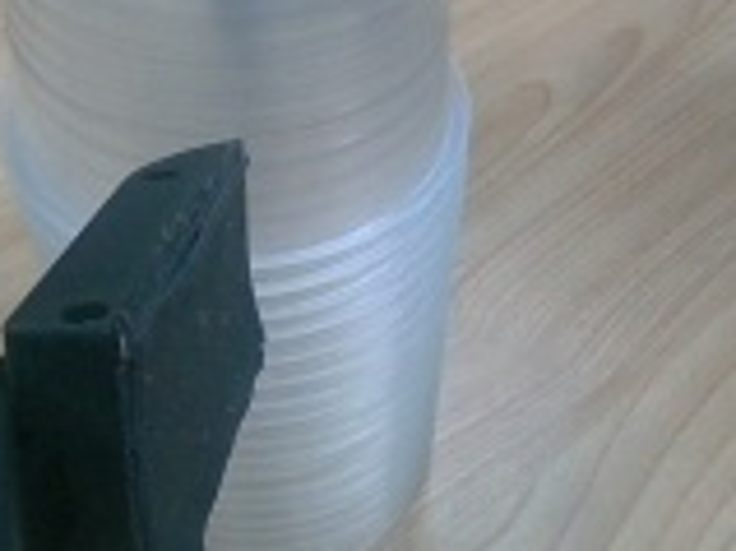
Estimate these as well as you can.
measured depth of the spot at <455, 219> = 16.3 centimetres
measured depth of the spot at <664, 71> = 31.8 centimetres
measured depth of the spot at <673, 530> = 21.1 centimetres
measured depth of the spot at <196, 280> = 8.6 centimetres
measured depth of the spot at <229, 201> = 9.7 centimetres
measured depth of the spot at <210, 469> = 9.1 centimetres
